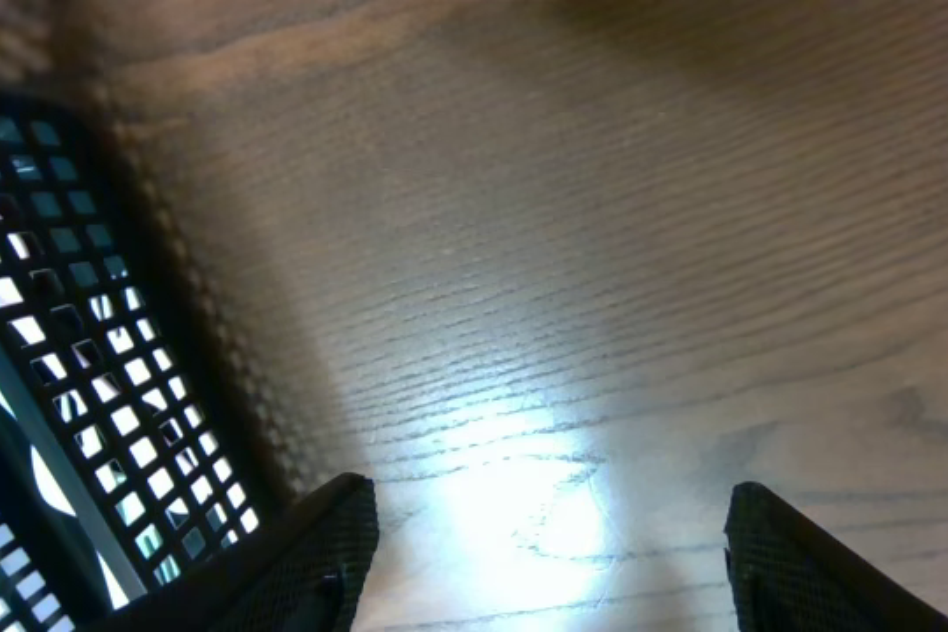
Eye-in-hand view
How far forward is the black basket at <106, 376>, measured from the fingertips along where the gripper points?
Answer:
roughly 8.6 cm
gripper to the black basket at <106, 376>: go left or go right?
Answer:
left
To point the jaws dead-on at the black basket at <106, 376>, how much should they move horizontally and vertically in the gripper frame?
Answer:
14.4 cm left, 2.4 cm down
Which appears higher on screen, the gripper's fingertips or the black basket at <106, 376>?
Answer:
the black basket at <106, 376>
